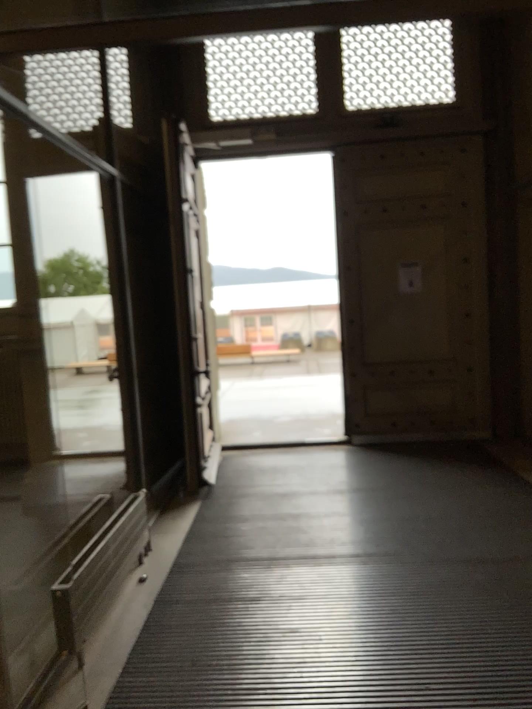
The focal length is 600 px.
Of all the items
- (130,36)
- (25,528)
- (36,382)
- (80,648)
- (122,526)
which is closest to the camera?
(130,36)

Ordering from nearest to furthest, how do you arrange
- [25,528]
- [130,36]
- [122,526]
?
[130,36]
[122,526]
[25,528]

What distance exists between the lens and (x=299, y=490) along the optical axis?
14.8ft

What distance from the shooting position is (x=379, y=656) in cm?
244

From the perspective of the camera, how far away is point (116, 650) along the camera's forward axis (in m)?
2.61

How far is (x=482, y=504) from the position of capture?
13.3 ft

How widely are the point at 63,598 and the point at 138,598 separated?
0.76m

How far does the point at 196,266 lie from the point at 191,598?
245 centimetres

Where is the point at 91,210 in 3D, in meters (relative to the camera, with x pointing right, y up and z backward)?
(-1.34, 1.08, -4.57)

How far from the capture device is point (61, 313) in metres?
4.53

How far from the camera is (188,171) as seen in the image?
445 centimetres

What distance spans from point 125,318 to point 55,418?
0.99m

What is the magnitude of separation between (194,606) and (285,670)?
0.69m

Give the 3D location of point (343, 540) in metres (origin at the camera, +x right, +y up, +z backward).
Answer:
(0.46, -1.12, -3.58)

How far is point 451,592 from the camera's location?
2.91 metres

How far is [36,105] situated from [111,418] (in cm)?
237

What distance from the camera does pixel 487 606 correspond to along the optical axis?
2764mm

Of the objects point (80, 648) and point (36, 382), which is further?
point (36, 382)

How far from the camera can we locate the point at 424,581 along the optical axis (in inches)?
119

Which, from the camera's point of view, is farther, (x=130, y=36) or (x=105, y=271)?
(x=105, y=271)

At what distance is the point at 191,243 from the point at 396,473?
2437 mm

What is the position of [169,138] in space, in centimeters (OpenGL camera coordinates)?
(-72, 157, -438)
